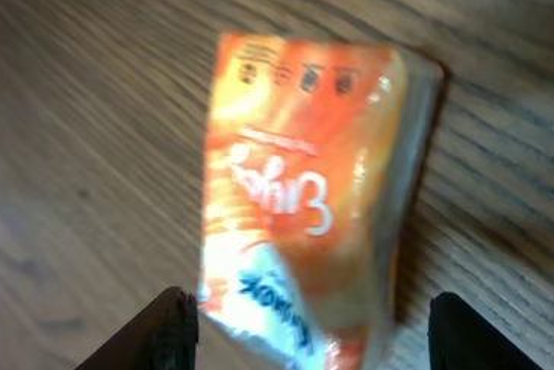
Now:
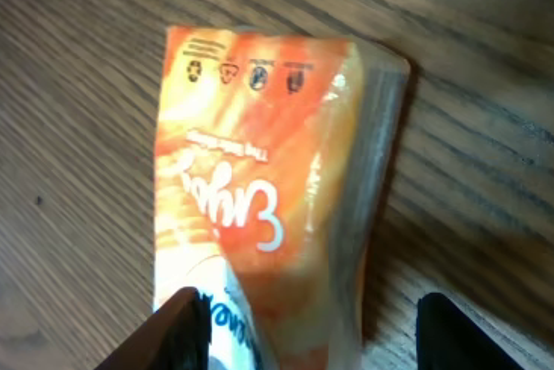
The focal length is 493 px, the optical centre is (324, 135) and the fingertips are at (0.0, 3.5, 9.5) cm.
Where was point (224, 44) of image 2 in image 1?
[276, 50]
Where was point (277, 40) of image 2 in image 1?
[326, 46]
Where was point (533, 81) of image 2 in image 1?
out of view
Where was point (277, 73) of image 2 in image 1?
[327, 76]
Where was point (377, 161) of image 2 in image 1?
[412, 157]
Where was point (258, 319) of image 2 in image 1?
[306, 296]
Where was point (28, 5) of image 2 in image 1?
[76, 11]
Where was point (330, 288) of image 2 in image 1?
[372, 269]
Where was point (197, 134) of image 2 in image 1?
[251, 130]
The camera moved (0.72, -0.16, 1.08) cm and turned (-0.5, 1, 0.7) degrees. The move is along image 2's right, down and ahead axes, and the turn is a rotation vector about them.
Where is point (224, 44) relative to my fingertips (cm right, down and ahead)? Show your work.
In image 1: (276, 50)
Lens distortion: small
With the camera's turn undone = (276, 50) rotated by (0.5, -1, -0.7) degrees = (266, 46)
Parallax in x = 266 - 224 = 42 px
Pixels from centre = 266 - 324 = -58 px
Depth = (focal length · move right - pixels from centre · move ahead) / parallax = (493 · 0.72 - (-58) · 1.08) / 42 = (354.96 - (-62.64)) / 42 = 417.6 / 42 = 9.9 cm
Right of the camera = (x - centre x) · depth / focal length = (224 - 324) · 9.9 / 493 = -2.0 cm
Down from the camera = (y - centre y) · depth / focal length = (44 - 135) · 9.9 / 493 = -1.8 cm
Offset = (right, down, depth) - fingertips = (-2.0, -1.8, 9.9) - (0.0, 3.5, 9.5) = (-2.0, -5.3, 0.4) cm
Between the fingers? no
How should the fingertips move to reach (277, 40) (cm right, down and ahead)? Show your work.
In image 1: (326, 46)
Lens distortion: small
With the camera's turn undone = (326, 46) rotated by (0.5, -1, -0.7) degrees = (316, 42)
Parallax in x = 316 - 277 = 39 px
Pixels from centre = 316 - 324 = -8 px
Depth = (focal length · move right - pixels from centre · move ahead) / parallax = (493 · 0.72 - (-8) · 1.08) / 39 = (354.96 - (-8.64)) / 39 = 363.6 / 39 = 9.3 cm
Right of the camera = (x - centre x) · depth / focal length = (277 - 324) · 9.3 / 493 = -0.9 cm
Down from the camera = (y - centre y) · depth / focal length = (40 - 135) · 9.3 / 493 = -1.8 cm
Offset = (right, down, depth) - fingertips = (-0.9, -1.8, 9.3) - (0.0, 3.5, 9.5) = (-0.9, -5.3, -0.2) cm
Between the fingers? no
